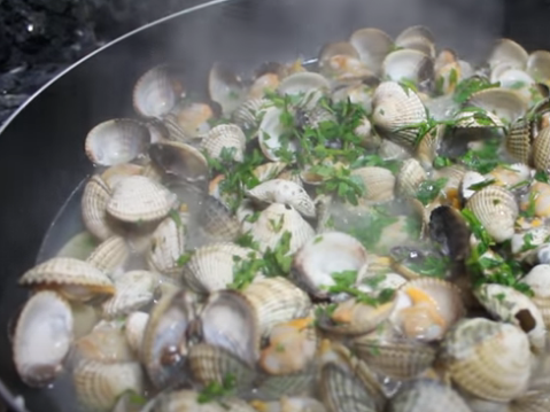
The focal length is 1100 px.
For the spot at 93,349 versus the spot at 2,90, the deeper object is the spot at 2,90.
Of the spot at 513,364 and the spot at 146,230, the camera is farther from the spot at 146,230.
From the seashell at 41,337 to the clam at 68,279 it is 2 centimeters.
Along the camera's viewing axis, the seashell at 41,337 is 37 centimeters out.
